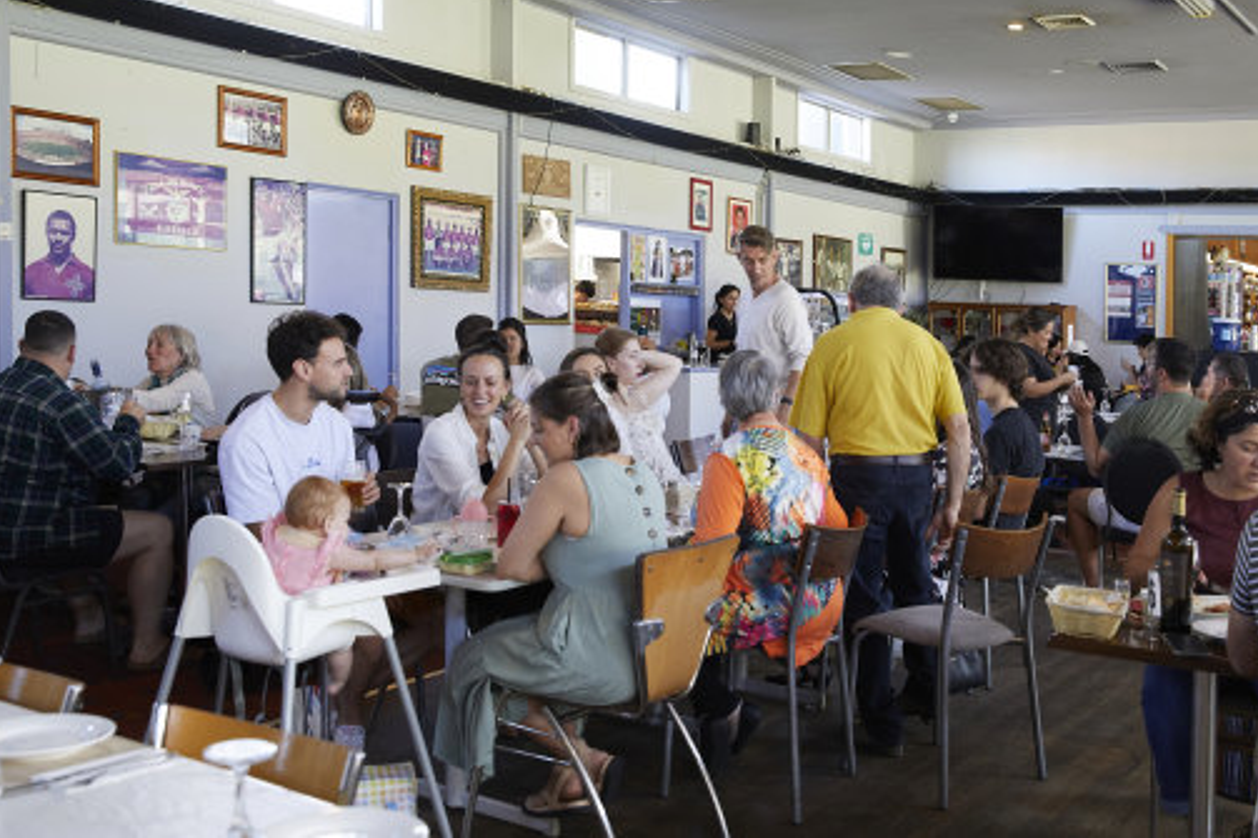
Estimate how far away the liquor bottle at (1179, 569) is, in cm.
329.5
